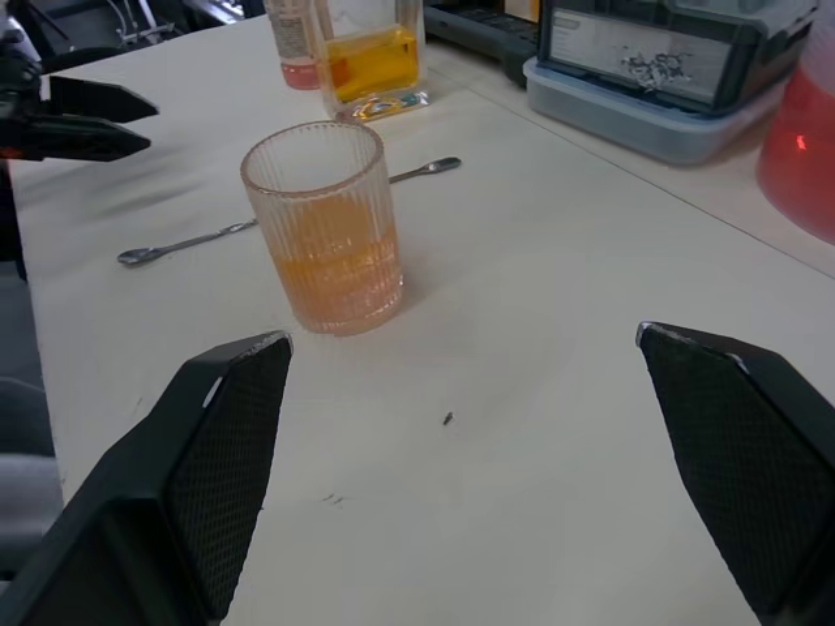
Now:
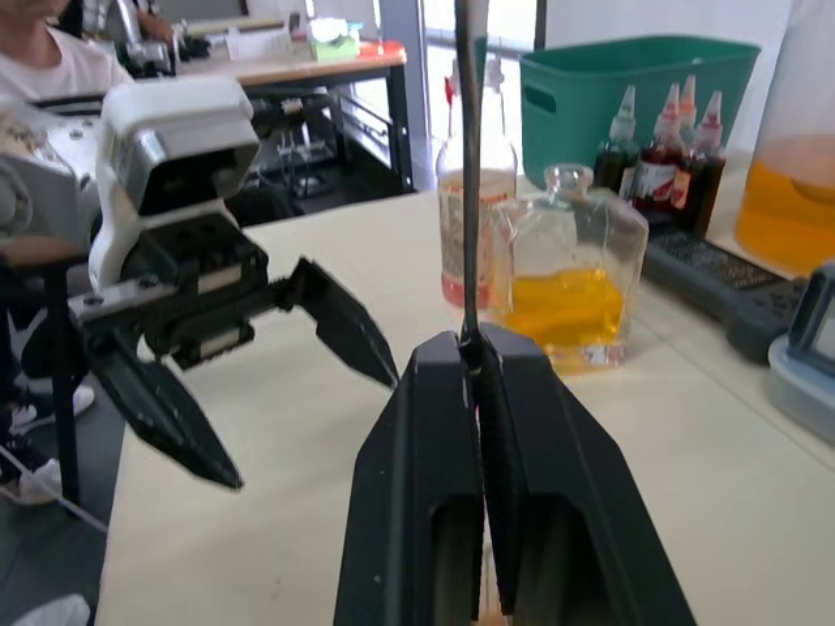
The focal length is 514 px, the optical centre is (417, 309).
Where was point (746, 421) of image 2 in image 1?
[515, 123]
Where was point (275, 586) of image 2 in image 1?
[169, 261]
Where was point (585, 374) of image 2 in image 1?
[399, 113]
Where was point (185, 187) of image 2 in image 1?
out of view
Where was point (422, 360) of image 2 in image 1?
on the gripper
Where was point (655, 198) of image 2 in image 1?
out of view
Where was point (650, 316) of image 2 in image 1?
[454, 73]
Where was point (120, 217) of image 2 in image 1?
out of view
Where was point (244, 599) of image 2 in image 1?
[147, 272]
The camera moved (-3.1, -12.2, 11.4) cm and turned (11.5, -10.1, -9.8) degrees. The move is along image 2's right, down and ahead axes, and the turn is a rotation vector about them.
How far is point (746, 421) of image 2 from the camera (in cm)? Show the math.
Match in image 1: (515, 123)
Lens distortion: small
With the camera's turn undone = (515, 123) rotated by (-11.5, 10.1, 9.8) degrees = (628, 253)
Disparity in y = 253 − 421 = -168 px
Pixels from centre = 253 − 309 = -56 px
Depth = (focal length × move down − pixels from centre × move ahead) ÷ disparity = (514 × (-12.2) − (-56) × 11.4) ÷ (-168) = (-6270.8 − (-638.4)) ÷ (-168) = -5632.4 ÷ (-168) = 33.5 cm
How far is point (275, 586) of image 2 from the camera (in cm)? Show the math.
Match in image 1: (169, 261)
Lens distortion: small
With the camera's turn undone = (169, 261) rotated by (-11.5, 10.1, 9.8) degrees = (276, 333)
Disparity in y = 333 − 586 = -253 px
Pixels from centre = 333 − 309 = 24 px
Depth = (focal length × move down − pixels from centre × move ahead) ÷ disparity = (514 × (-12.2) − 24 × 11.4) ÷ (-253) = (-6270.8 − 273.6) ÷ (-253) = -6544.4 ÷ (-253) = 25.9 cm
